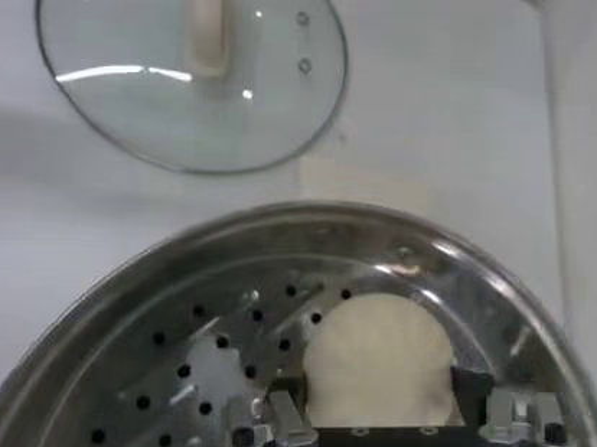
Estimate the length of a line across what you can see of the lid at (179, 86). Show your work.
True span: about 26.2 cm
Edges: (61, 86), (342, 86)
Span in pixels = 342 - 61 = 281 px
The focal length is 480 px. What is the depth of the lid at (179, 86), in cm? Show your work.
Depth = focal length * true span / span in pixels = 480 * 26.2 / 281 = 44.8 cm
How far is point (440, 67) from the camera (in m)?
0.551
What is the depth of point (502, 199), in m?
0.535
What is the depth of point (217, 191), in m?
0.436
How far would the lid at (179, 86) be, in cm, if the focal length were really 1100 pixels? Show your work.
Depth = focal length * true span / span in pixels = 1100 * 26.2 / 281 = 102.6 cm
